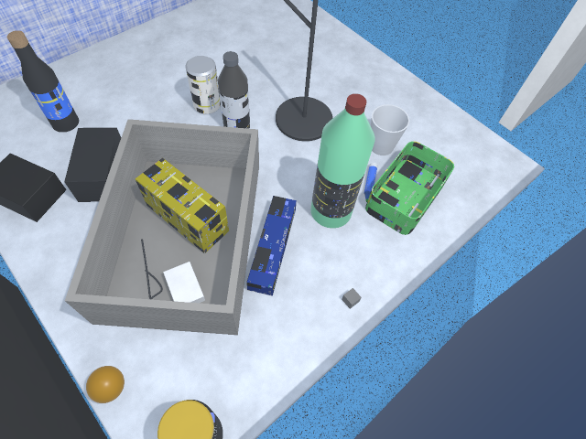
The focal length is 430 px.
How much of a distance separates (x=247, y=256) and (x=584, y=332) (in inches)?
22.88

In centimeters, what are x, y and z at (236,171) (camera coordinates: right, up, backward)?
(-12.4, 10.6, -95.5)

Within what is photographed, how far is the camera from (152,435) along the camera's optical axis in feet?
2.251

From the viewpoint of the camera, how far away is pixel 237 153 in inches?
35.98

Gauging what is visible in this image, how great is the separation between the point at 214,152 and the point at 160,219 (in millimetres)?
178

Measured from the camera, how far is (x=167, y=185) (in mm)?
813

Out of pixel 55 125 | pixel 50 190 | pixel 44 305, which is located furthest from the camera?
pixel 55 125

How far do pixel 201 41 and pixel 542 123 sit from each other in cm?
180.7

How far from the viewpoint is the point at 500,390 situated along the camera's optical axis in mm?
451

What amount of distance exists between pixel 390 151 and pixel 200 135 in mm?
427

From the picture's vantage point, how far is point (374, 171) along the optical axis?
95.3cm

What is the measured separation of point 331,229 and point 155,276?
36.0cm

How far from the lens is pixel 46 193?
0.862m

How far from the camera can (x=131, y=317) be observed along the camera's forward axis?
2.371ft

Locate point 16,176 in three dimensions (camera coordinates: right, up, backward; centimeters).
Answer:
(-54.2, 8.5, -85.2)

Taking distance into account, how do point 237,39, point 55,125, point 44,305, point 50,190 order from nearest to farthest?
point 44,305 → point 50,190 → point 55,125 → point 237,39

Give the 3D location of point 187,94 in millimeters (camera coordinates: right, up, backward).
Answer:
(-261, 309, -1071)

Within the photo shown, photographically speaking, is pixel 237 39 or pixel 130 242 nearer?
pixel 130 242

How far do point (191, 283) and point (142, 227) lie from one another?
17.4 centimetres

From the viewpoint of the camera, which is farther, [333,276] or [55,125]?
[55,125]

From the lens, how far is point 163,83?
1.087m

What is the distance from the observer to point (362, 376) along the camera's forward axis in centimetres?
151.1

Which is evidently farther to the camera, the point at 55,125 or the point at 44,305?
the point at 55,125
